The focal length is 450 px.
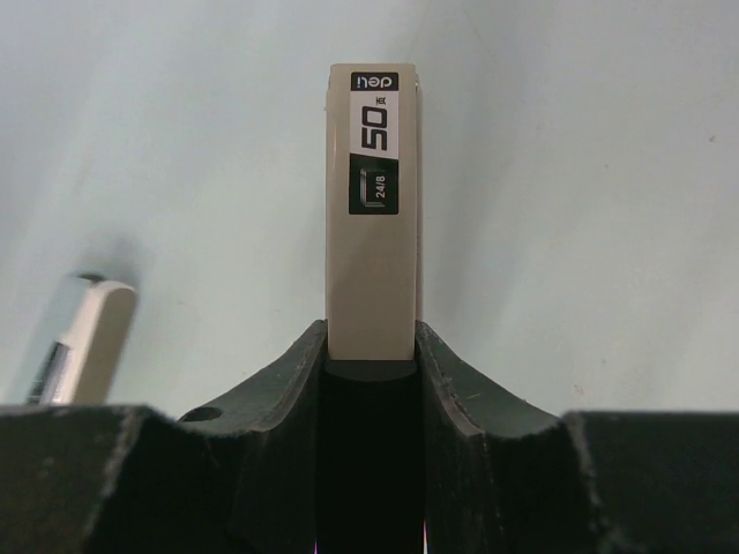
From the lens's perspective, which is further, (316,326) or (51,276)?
(51,276)

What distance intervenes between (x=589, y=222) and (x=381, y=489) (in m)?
0.17

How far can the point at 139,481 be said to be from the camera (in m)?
0.04

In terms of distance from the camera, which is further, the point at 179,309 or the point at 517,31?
the point at 179,309

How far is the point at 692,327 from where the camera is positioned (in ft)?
0.66

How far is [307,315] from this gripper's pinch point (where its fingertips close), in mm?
109

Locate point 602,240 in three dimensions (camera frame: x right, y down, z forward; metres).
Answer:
(0.108, -0.019, 0.214)

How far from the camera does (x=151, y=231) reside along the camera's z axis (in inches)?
11.35

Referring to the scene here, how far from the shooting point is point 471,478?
2.61 inches

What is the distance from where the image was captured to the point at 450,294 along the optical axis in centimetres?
23.1

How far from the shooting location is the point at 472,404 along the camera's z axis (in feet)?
0.26

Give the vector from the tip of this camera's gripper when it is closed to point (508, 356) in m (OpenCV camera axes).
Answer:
(0.067, 0.020, 0.071)

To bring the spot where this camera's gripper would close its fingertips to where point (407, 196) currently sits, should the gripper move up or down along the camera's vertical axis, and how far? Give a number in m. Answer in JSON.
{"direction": "up", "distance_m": 0.040}

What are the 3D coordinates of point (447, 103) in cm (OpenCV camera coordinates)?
(3.9, -9.6, 24.3)

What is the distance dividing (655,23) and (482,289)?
0.508ft

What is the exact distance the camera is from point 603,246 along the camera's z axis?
0.21 meters

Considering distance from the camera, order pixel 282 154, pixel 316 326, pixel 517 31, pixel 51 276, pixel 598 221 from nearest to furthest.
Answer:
pixel 316 326 < pixel 598 221 < pixel 517 31 < pixel 282 154 < pixel 51 276

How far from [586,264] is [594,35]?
0.12 meters

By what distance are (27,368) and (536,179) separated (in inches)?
12.85

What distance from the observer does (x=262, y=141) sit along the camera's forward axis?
273 mm

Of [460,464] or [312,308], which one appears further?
[312,308]

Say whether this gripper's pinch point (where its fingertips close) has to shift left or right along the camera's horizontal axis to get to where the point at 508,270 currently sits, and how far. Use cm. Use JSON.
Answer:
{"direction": "right", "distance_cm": 6.8}

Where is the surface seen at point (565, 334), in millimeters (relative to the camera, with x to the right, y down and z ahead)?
(91, 26, 214)

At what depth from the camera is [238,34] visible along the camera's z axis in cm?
28.7

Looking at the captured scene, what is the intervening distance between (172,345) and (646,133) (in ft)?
0.93

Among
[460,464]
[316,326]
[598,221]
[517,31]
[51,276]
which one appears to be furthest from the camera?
[51,276]

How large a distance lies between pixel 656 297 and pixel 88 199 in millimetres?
346
